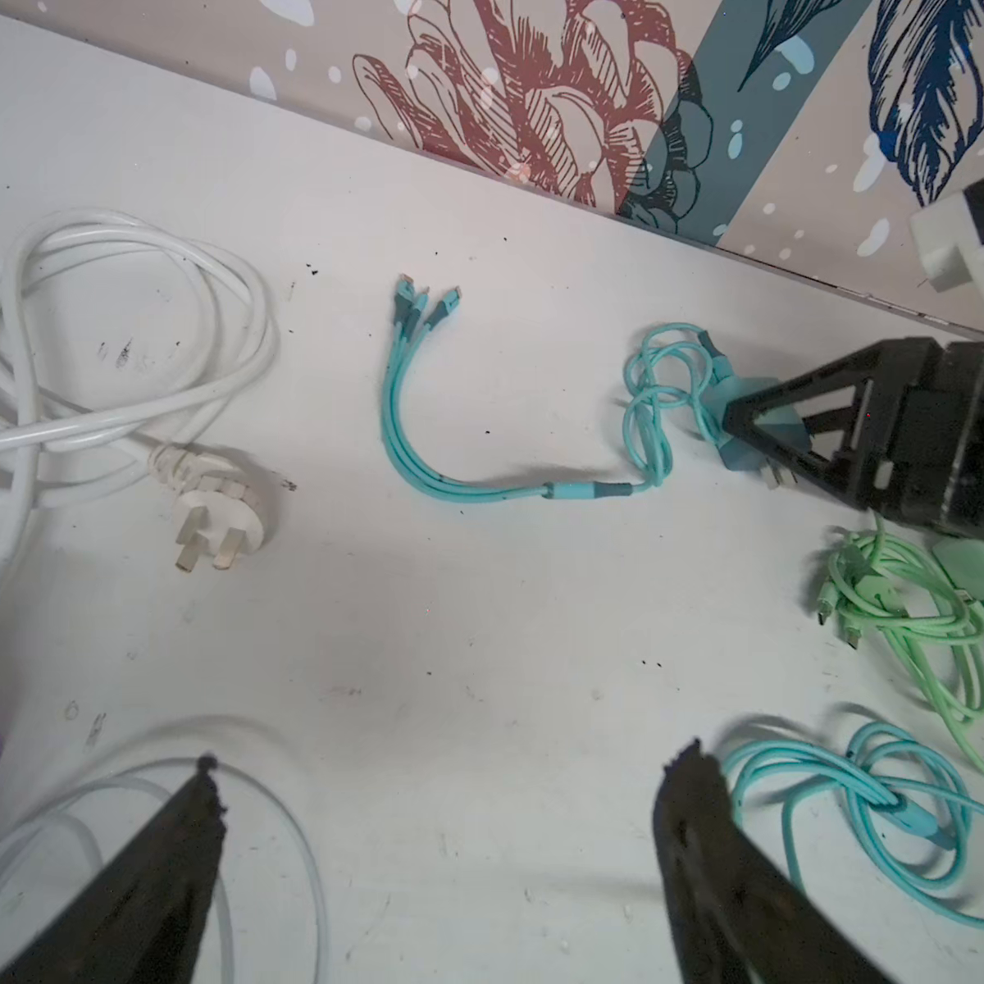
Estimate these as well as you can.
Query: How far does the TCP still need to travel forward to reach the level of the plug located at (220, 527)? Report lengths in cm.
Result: 12.1
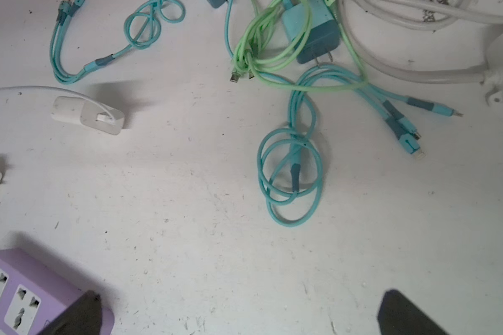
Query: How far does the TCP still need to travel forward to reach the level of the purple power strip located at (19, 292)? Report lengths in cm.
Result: 12.1
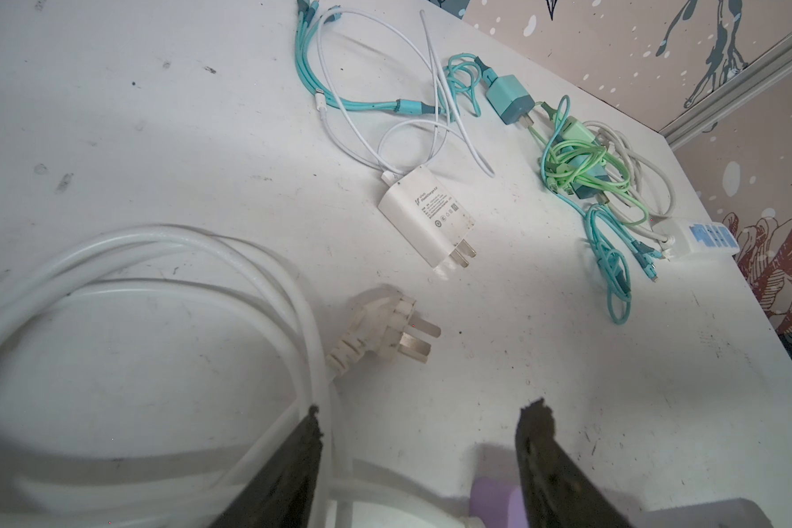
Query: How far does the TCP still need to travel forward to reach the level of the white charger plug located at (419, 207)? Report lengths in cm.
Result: 13.6
